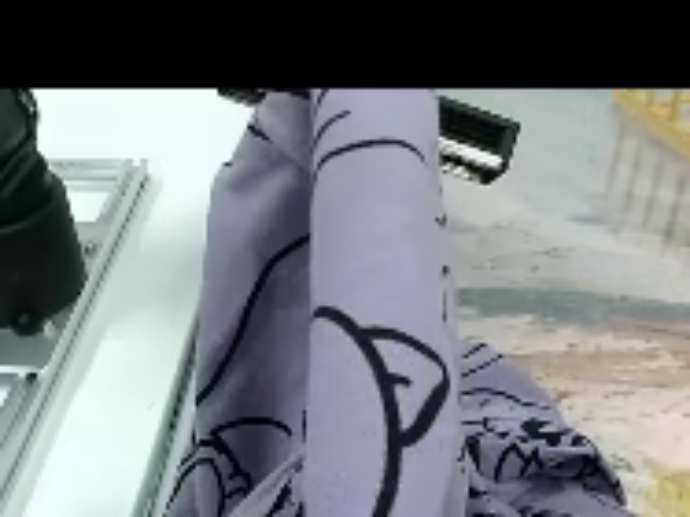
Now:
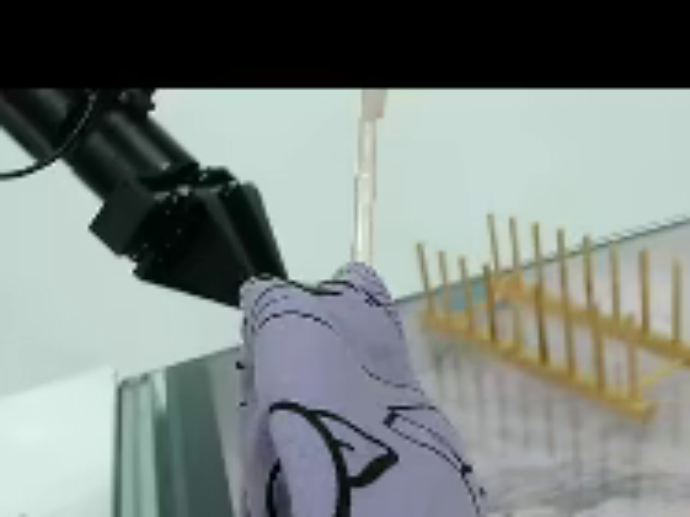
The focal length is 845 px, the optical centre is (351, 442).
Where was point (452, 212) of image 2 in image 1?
out of view
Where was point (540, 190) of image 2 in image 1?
out of view
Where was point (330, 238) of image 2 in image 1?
out of view
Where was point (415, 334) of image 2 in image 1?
[608, 105]
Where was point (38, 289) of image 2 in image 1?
out of view
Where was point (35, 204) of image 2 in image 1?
out of view
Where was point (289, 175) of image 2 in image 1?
out of view
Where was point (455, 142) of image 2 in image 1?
out of view
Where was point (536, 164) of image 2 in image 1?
out of view
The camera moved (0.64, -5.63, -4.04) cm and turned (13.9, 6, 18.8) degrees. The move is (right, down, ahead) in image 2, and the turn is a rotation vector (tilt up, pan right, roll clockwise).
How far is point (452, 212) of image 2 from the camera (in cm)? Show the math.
Same point in image 1: out of view, so can't triangulate
Estimated depth ~ 112.4 cm
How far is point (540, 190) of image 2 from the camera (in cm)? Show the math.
Same point in image 1: out of view, so can't triangulate
Estimated depth ~ 113.6 cm
